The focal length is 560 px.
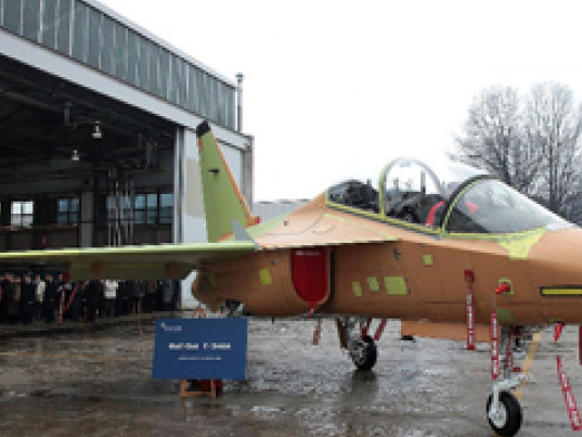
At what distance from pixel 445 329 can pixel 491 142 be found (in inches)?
1043

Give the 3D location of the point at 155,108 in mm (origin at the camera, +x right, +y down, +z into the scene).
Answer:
(-5092, -4172, 21817)

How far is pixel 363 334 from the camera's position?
954 cm

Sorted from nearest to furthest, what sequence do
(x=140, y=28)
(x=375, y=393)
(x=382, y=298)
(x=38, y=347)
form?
(x=382, y=298) → (x=375, y=393) → (x=38, y=347) → (x=140, y=28)

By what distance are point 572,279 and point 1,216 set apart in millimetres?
37224

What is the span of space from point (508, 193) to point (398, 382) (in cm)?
393

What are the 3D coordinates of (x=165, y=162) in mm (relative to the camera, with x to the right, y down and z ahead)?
(-6434, -2933, 29707)

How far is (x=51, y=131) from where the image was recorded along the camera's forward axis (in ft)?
91.2

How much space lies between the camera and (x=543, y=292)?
15.9 feet

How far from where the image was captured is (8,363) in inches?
450

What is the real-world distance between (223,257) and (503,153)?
2527 centimetres

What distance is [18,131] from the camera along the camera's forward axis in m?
27.7

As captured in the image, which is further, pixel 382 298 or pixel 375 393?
pixel 375 393

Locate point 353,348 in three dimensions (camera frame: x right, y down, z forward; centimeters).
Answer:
(109, 222, 954)

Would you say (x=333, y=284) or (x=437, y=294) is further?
(x=333, y=284)

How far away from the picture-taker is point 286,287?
24.7 feet

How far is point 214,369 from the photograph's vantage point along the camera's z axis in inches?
310

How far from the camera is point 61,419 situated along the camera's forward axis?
6823mm

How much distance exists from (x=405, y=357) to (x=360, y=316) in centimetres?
453

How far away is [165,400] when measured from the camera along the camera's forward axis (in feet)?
25.6

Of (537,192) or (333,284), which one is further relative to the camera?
(537,192)

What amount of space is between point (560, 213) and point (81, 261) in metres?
24.5

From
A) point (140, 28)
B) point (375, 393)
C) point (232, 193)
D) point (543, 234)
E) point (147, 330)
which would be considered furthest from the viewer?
point (140, 28)
